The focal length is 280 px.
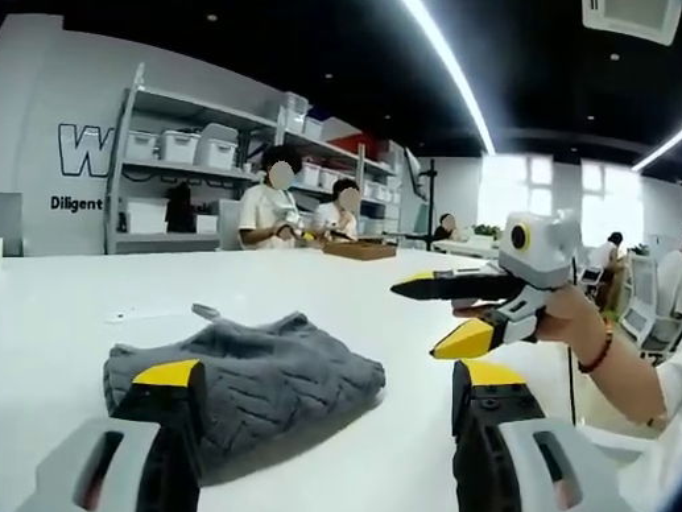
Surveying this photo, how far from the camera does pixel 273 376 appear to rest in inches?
8.13

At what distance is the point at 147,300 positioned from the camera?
439 mm

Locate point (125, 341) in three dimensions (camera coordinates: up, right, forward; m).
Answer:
(-0.120, -0.286, 0.281)

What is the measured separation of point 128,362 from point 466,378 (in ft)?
0.823

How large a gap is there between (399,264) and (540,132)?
189.98 inches

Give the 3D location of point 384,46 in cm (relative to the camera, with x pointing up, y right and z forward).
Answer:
(217.1, 49.7, 230.4)

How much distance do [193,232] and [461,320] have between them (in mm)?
2346

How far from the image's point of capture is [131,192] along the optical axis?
198.7 centimetres

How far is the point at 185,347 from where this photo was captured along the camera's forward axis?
24.4 centimetres

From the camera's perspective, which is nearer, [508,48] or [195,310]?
[195,310]

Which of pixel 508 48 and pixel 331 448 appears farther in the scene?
pixel 508 48

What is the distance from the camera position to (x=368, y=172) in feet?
14.943

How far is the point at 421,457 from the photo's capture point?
18.3 centimetres

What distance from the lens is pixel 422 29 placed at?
162.6cm

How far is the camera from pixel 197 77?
223.1 cm

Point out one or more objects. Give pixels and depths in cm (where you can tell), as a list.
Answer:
- table (15, 321)
- towel (242, 382): 18.7 cm

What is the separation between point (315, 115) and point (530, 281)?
4.148m
